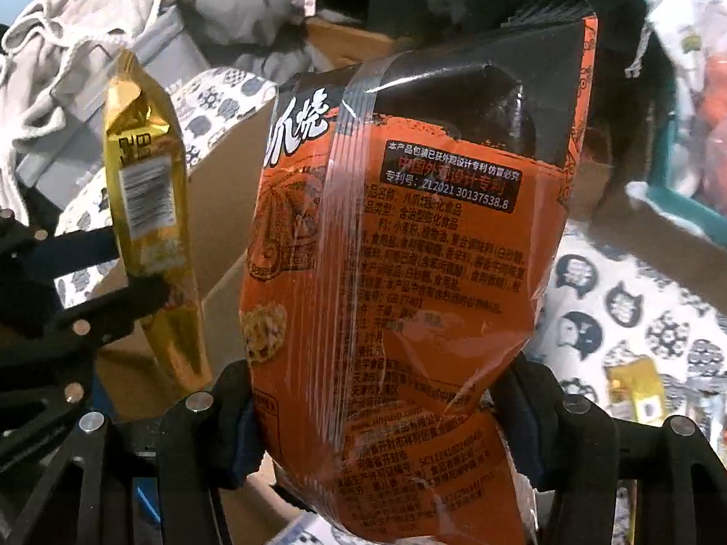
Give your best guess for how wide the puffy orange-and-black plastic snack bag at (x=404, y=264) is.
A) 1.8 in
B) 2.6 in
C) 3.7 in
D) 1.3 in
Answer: B
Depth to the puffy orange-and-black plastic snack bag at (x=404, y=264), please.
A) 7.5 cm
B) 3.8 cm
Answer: A
